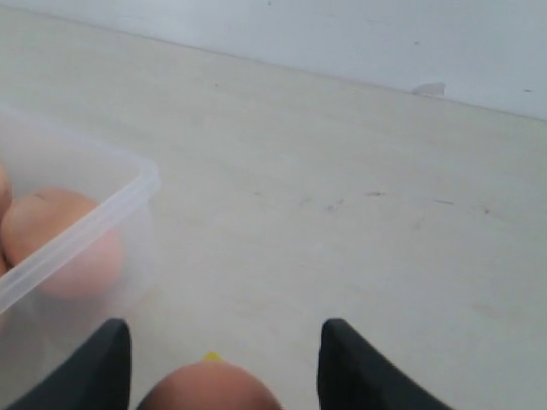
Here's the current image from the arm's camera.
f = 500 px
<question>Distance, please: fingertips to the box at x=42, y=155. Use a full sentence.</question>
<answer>The straight-line distance between the gripper tips and the box at x=42, y=155 is 0.158 m.</answer>
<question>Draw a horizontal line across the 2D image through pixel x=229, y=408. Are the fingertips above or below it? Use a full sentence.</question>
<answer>In the 2D image, the fingertips are above pixel x=229, y=408.</answer>
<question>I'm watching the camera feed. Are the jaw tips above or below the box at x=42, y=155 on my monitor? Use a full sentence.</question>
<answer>The jaw tips appear below the box at x=42, y=155 in the image.</answer>
